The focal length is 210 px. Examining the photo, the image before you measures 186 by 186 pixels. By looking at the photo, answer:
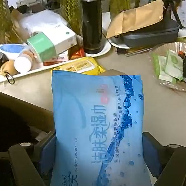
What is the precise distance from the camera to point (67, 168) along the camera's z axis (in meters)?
0.12

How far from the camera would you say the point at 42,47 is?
609mm

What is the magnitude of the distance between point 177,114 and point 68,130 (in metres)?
0.43

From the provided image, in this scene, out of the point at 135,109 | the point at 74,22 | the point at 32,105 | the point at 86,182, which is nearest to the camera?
the point at 86,182

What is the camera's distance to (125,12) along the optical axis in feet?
2.20

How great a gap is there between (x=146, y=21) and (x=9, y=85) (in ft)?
1.53

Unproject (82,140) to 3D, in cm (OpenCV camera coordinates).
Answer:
(-0.7, 3.0, 13.2)

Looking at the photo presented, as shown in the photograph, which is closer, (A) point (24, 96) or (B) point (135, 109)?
(B) point (135, 109)

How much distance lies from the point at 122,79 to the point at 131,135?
0.04 metres

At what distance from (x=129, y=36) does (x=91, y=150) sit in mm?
581

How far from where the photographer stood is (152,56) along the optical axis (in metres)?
0.69

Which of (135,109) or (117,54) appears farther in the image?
(117,54)

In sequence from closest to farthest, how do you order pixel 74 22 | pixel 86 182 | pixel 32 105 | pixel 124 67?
pixel 86 182 → pixel 32 105 → pixel 124 67 → pixel 74 22

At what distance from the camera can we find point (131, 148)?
12.9 centimetres

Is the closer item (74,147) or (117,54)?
(74,147)

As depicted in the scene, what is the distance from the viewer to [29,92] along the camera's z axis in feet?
1.93

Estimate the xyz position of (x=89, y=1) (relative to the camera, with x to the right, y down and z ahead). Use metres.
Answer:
(-0.013, -0.267, 0.577)

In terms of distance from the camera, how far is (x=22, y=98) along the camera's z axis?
57.2 cm

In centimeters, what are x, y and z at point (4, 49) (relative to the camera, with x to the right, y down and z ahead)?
(-31.2, -15.1, 68.5)

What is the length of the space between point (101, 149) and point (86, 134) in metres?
0.01

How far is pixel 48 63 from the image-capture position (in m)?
0.67

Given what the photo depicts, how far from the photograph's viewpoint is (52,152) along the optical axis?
0.392 feet

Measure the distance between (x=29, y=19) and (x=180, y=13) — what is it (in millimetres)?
602
